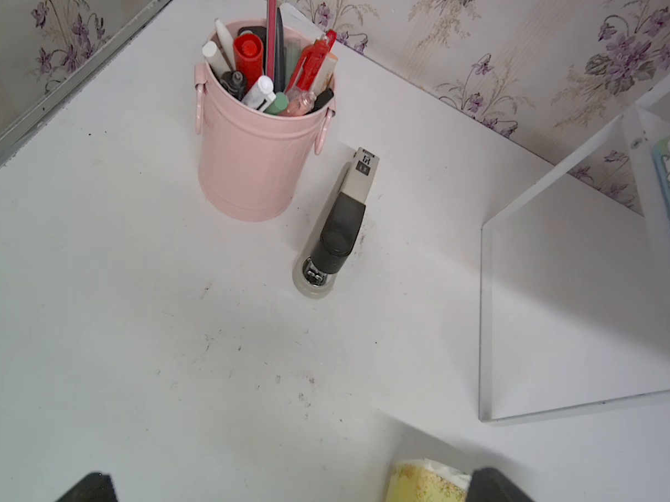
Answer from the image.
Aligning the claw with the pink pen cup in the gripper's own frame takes 2.7 cm left and 4.8 cm up.
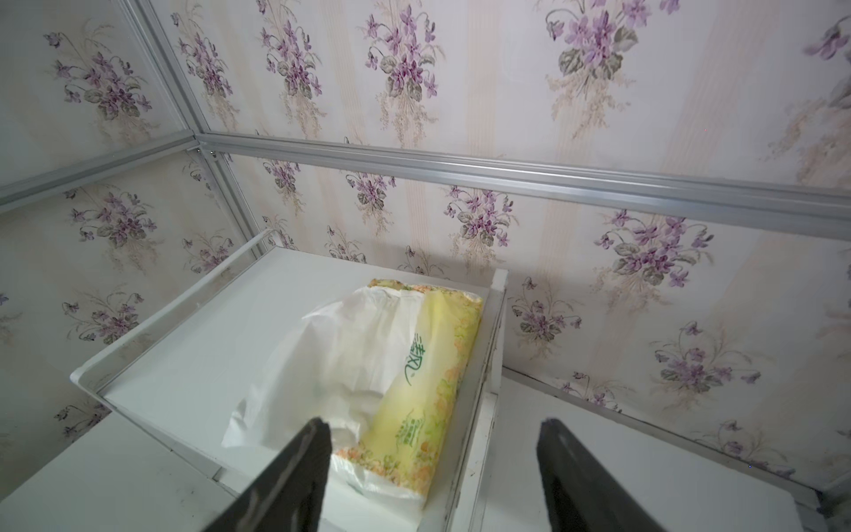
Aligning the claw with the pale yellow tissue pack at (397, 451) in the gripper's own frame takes 1.6 cm left and 5.5 cm down.
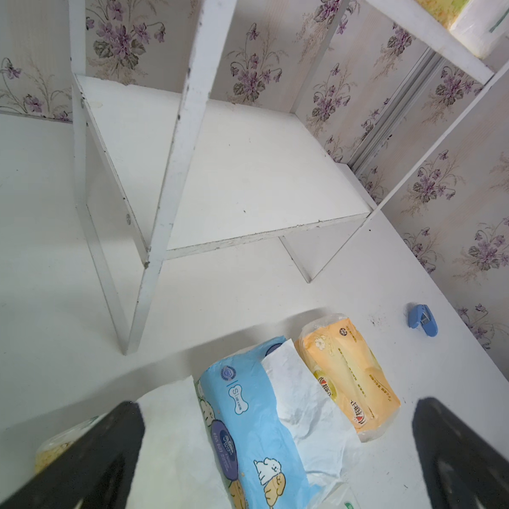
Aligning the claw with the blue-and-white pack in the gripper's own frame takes 1.9 cm left and 17.1 cm down.
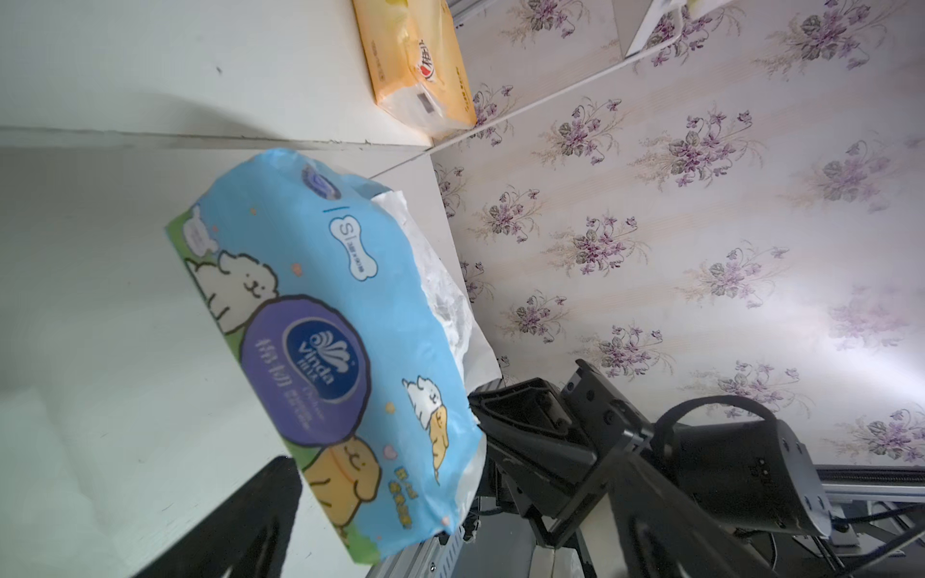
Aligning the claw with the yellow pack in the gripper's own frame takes 3.3 cm left and 13.3 cm up.
